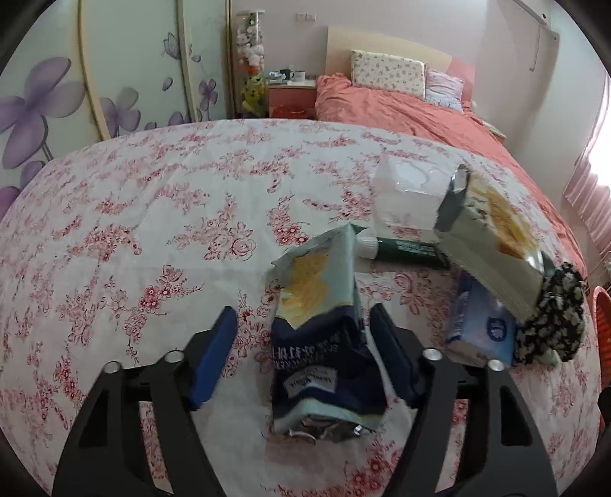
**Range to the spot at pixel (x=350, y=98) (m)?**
~1.256 m

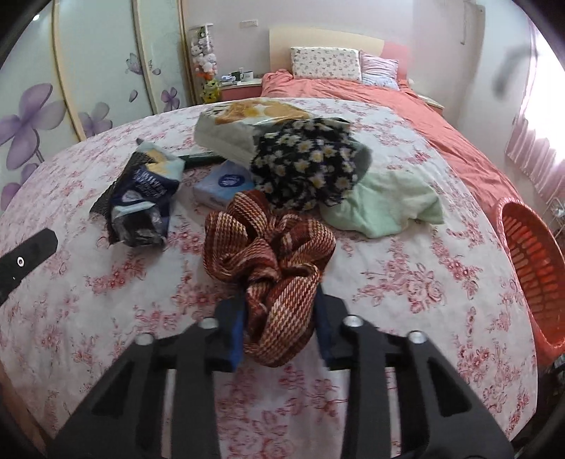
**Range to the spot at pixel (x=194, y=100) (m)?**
~1.967 m

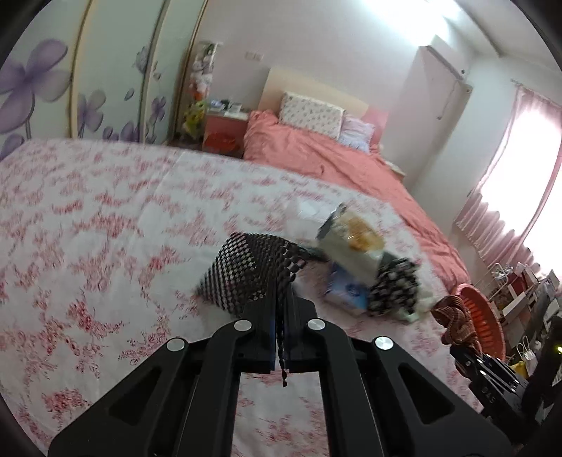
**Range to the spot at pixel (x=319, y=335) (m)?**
~0.073 m

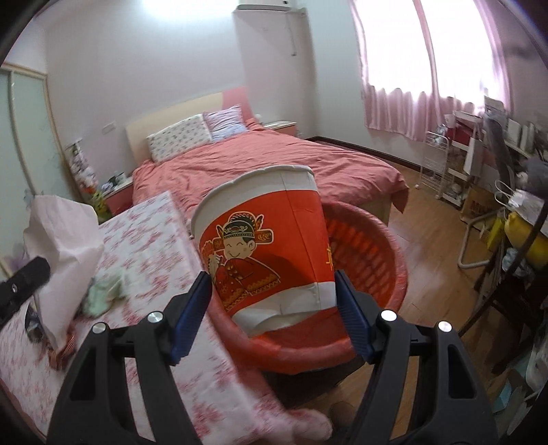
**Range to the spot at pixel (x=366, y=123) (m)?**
~2.171 m

